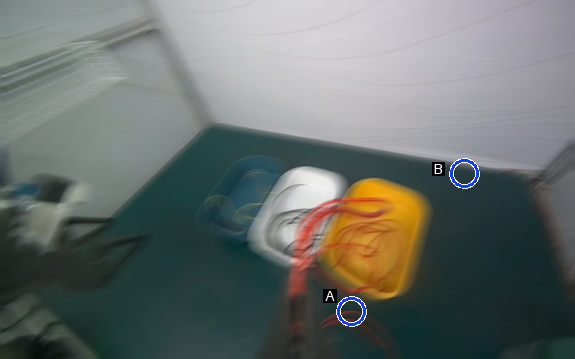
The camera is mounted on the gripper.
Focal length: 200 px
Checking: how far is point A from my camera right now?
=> Looks like 0.398 meters.
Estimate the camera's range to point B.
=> About 0.567 meters.
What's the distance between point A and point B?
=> That's roughly 0.474 meters.
